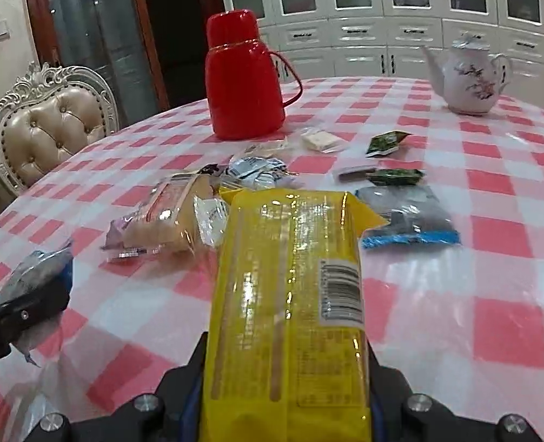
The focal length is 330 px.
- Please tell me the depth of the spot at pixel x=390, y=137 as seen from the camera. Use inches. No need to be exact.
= 16
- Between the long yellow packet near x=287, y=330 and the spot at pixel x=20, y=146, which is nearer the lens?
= long yellow packet near x=287, y=330
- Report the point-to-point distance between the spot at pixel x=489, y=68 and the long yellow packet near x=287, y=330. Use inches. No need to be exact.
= 26
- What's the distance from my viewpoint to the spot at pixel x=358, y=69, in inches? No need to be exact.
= 82
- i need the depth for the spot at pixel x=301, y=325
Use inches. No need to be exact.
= 3
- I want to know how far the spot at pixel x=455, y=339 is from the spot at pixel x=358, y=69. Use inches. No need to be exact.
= 89
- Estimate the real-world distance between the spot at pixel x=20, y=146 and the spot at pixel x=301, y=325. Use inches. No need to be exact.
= 49
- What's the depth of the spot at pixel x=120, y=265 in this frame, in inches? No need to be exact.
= 12
